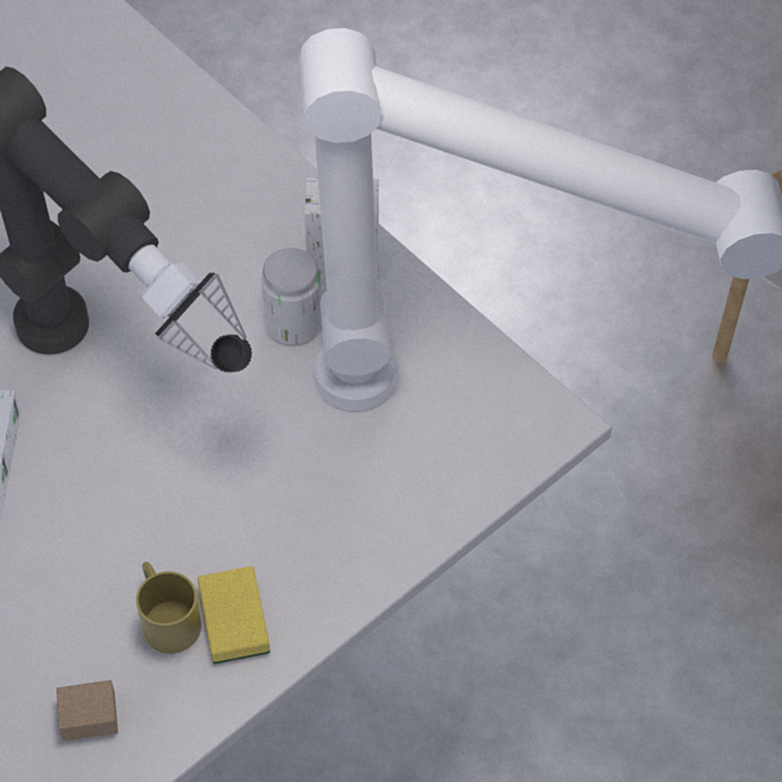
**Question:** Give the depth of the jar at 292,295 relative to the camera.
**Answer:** 8.4 ft, roughly.

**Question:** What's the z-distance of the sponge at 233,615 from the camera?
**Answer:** Looks like 7.8 ft.

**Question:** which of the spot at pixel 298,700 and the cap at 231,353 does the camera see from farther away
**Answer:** That would be the spot at pixel 298,700.

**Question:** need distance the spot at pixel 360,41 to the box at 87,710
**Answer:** Somewhere around 2.8 ft.

